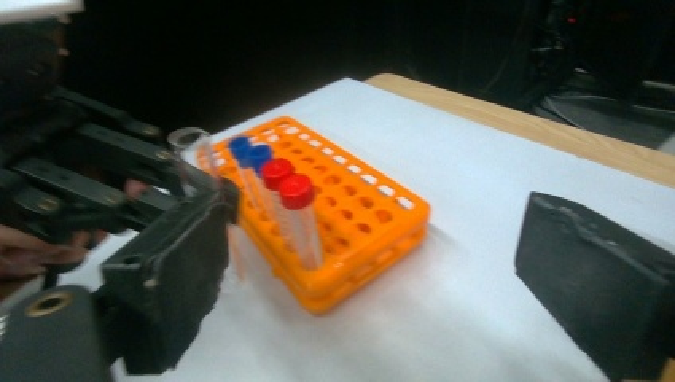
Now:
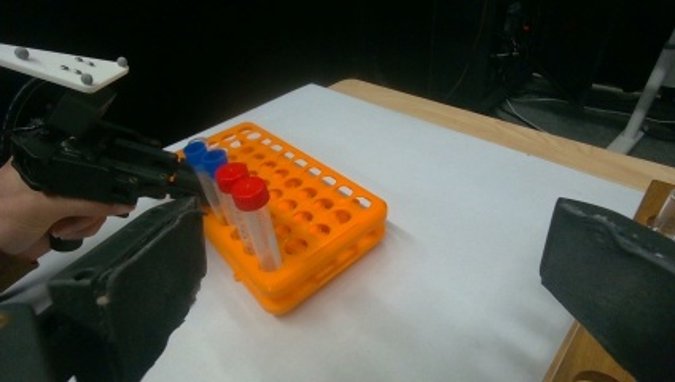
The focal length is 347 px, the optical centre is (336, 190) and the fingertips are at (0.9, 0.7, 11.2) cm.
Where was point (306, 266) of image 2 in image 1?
[346, 266]
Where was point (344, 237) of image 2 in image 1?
[386, 238]
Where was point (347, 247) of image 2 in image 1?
[388, 248]
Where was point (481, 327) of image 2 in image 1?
[521, 335]
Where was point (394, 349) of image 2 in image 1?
[433, 355]
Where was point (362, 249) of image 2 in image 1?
[402, 250]
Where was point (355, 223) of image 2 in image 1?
[397, 224]
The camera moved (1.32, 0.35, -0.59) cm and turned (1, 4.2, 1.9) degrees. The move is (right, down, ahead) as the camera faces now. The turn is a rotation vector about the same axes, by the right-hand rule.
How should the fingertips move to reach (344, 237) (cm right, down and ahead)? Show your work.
Match in image 1: (386, 238)
Lens distortion: small
Corrected for the turn = (386, 238) rotated by (-1, -4.2, -1.9) degrees = (362, 243)
Disparity in x = 362 − 344 = 18 px
Pixels from centre = 362 − 336 = 26 px
Depth = (focal length × move right − pixels from centre × move ahead) / disparity = (347 × 1.32 − 26 × (-0.59)) / 18 = (458.04 − (-15.34)) / 18 = 473.38 / 18 = 26.3 cm
Right of the camera = (x − centre x) × depth / focal length = (344 − 336) × 26.3 / 347 = 0.6 cm
Down from the camera = (y − centre y) × depth / focal length = (237 − 190) × 26.3 / 347 = 3.6 cm
Offset = (right, down, depth) − fingertips = (0.6, 3.6, 26.3) − (0.9, 0.7, 11.2) = (-0.3, 2.9, 15.1) cm
Would closing now pinch that exact spot? no
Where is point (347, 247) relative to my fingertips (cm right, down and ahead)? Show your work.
Match in image 1: (388, 248)
Lens distortion: small
Corrected for the turn = (388, 248) rotated by (-1, -4.2, -1.9) degrees = (364, 252)
Disparity in x = 364 − 347 = 17 px
Pixels from centre = 364 − 336 = 28 px
Depth = (focal length × move right − pixels from centre × move ahead) / disparity = (347 × 1.32 − 28 × (-0.59)) / 17 = (458.04 − (-16.52)) / 17 = 474.56 / 17 = 27.9 cm
Right of the camera = (x − centre x) × depth / focal length = (347 − 336) × 27.9 / 347 = 0.9 cm
Down from the camera = (y − centre y) × depth / focal length = (247 − 190) × 27.9 / 347 = 4.6 cm
Offset = (right, down, depth) − fingertips = (0.9, 4.6, 27.9) − (0.9, 0.7, 11.2) = (0.0, 3.9, 16.7) cm
Would closing now pinch that exact spot? no
